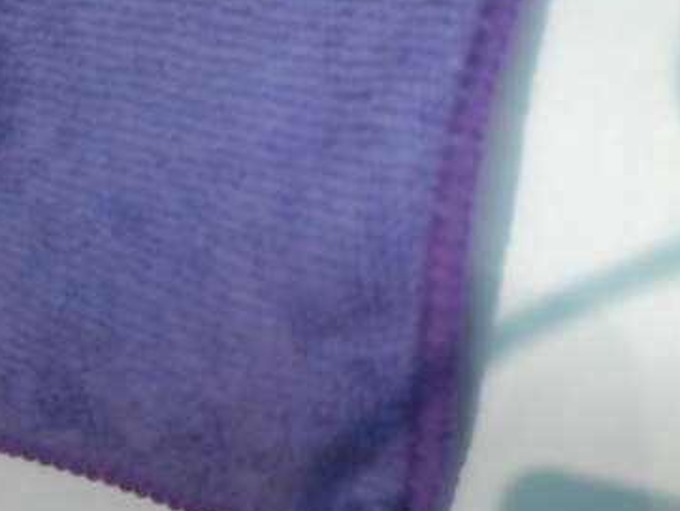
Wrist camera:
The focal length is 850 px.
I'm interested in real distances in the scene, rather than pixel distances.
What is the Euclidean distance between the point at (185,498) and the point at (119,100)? 61 mm
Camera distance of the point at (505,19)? 96 mm
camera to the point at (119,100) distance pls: 131 mm
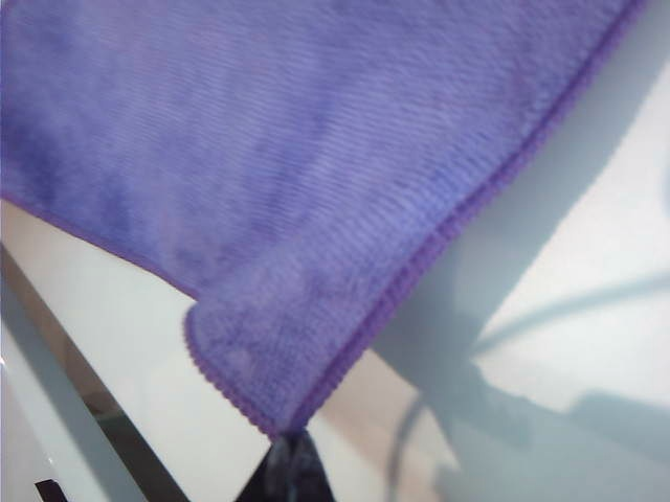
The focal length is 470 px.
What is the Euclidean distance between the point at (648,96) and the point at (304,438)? 103 mm
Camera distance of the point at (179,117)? 202 mm
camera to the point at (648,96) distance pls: 105 mm
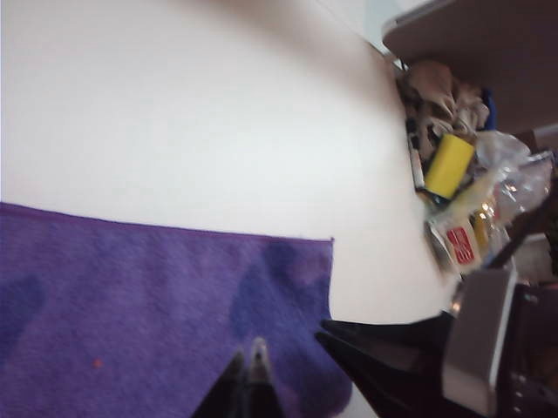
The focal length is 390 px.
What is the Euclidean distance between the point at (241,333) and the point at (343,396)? 130 mm
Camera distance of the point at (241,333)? 278 mm
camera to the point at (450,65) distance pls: 733 mm
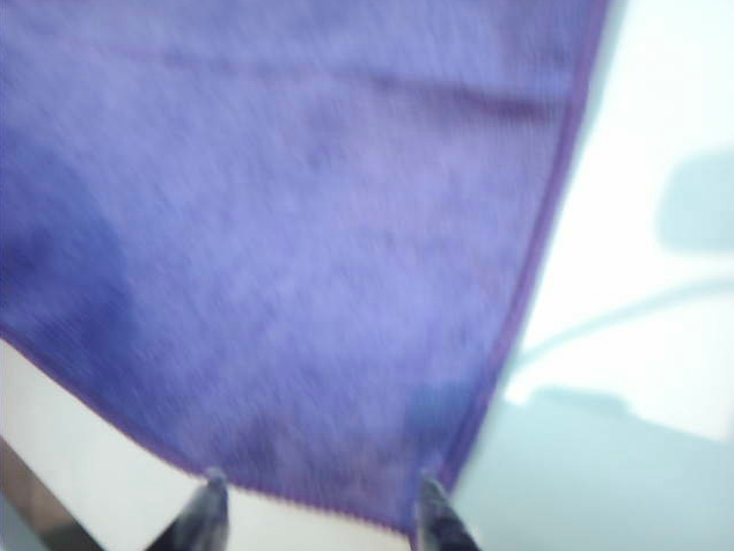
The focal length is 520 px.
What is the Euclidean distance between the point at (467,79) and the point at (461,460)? 116 mm
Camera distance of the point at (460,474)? 163 mm
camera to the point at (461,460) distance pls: 162 mm
